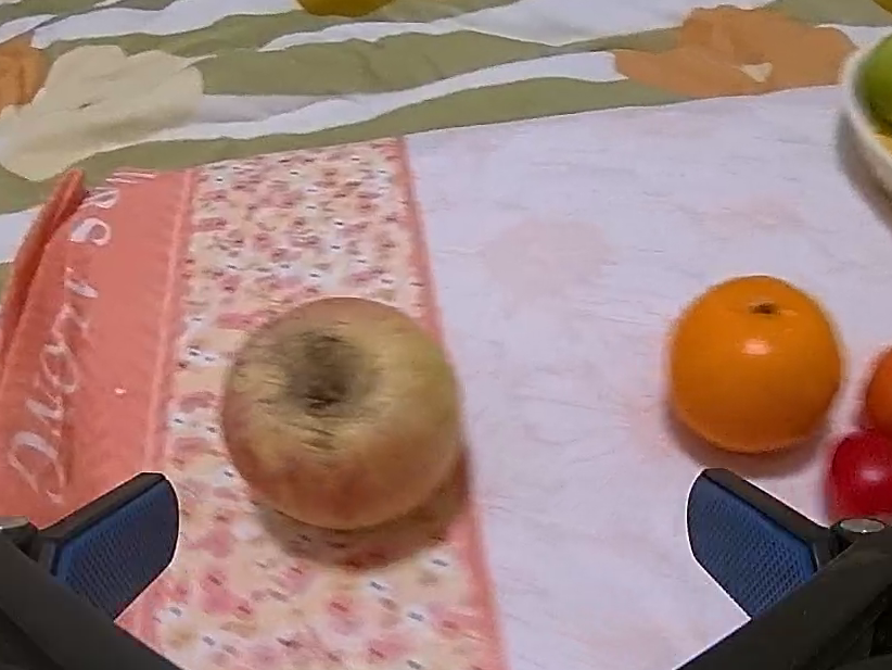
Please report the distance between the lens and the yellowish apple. 0.223 m
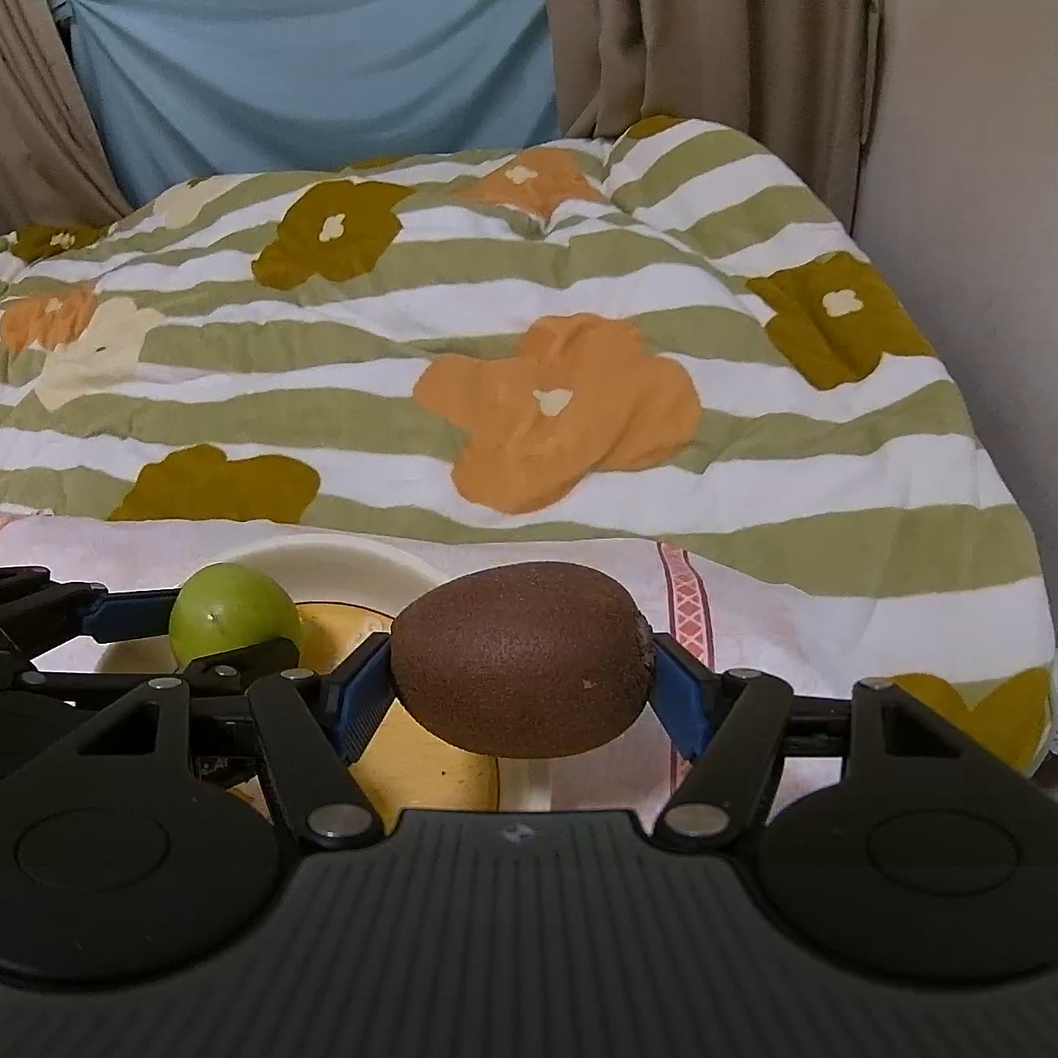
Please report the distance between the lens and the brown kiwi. 0.116 m
